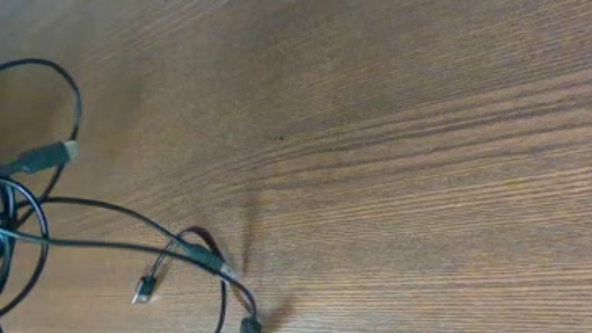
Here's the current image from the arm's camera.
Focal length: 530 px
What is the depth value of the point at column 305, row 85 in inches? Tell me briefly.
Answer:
Around 15.2 inches.
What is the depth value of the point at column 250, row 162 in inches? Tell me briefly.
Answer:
Around 16.0 inches.
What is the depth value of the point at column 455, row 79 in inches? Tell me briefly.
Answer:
Around 12.7 inches.
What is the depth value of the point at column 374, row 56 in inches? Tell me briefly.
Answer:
Around 14.0 inches.
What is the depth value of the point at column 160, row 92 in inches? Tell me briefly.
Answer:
Around 19.1 inches.
